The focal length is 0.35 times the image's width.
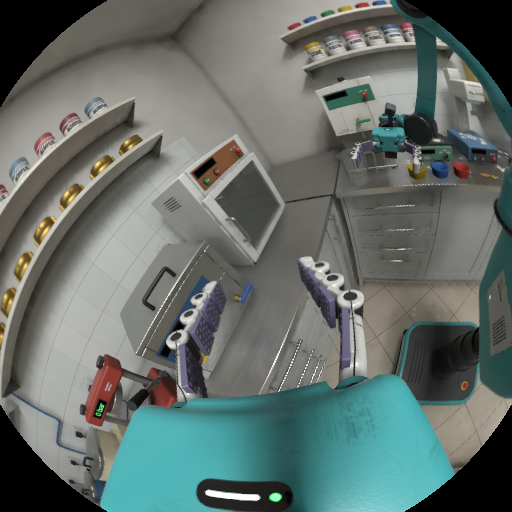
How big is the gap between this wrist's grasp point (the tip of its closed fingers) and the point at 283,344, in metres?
0.347

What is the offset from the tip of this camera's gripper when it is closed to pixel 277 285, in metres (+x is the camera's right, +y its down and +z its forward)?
(0.065, 0.067, 0.416)

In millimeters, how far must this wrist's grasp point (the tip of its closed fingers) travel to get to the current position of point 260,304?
421

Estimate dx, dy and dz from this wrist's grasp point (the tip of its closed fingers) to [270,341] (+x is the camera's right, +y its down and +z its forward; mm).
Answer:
(35, 204, 297)

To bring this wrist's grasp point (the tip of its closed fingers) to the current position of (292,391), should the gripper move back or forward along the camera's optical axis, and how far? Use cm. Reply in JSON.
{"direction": "back", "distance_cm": 10.8}

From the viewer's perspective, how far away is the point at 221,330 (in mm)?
485

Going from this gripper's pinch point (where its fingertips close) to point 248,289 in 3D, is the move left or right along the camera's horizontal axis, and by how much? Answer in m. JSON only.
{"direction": "left", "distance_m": 0.026}

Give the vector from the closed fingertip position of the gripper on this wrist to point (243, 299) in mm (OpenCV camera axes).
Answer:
(-40, 97, 351)

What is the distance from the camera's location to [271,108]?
966mm

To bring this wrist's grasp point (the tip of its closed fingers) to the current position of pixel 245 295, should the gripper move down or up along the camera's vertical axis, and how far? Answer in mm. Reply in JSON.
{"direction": "down", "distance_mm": 86}

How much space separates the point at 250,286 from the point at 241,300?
5.1 centimetres

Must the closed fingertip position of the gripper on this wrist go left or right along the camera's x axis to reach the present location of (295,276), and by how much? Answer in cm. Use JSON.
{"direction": "right", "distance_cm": 12.0}

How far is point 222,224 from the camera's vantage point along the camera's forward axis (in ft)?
1.756

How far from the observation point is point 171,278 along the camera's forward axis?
0.417 m

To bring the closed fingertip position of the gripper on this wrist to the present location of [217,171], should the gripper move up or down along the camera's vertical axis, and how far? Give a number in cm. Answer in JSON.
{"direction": "up", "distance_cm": 29.8}

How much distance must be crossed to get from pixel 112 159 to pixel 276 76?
109.4cm

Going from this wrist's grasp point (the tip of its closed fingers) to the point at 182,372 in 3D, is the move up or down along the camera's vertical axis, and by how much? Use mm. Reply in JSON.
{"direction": "down", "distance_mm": 26}

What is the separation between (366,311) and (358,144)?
3.941 feet

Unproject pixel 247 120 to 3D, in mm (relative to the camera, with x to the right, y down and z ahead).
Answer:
(-67, -1060, 1115)

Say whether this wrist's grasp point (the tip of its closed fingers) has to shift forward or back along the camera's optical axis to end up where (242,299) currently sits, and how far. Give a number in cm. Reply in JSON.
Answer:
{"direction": "forward", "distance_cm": 35.0}
